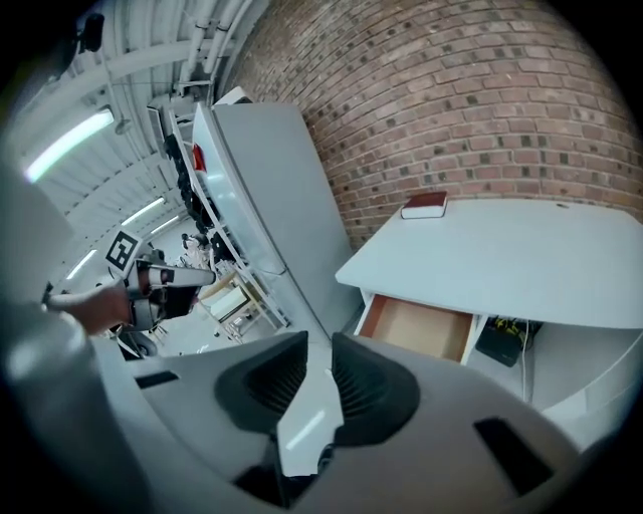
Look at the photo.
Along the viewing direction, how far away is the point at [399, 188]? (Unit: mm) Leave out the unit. 678
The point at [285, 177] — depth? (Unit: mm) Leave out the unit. 663
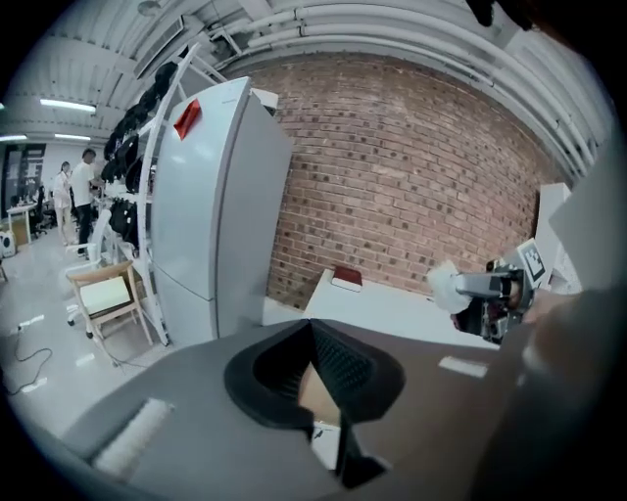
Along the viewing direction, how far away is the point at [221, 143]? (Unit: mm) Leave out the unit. 371
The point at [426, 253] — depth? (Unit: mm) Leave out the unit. 811
